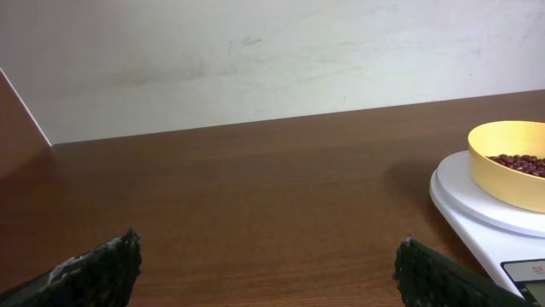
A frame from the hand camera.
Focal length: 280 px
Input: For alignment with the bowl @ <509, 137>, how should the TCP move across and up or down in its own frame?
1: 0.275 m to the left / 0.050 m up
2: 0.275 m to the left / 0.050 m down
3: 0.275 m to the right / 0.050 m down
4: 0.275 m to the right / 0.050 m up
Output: 3
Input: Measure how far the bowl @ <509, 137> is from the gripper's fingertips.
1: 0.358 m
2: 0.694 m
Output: 1
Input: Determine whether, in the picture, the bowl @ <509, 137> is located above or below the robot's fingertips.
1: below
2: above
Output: 2
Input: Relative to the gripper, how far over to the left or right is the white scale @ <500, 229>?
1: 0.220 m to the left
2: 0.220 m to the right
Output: 2
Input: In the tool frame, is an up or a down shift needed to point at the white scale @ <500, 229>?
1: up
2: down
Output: 2
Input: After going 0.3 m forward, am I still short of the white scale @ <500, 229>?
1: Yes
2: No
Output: 2
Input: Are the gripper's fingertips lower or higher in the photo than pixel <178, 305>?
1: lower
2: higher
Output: 2
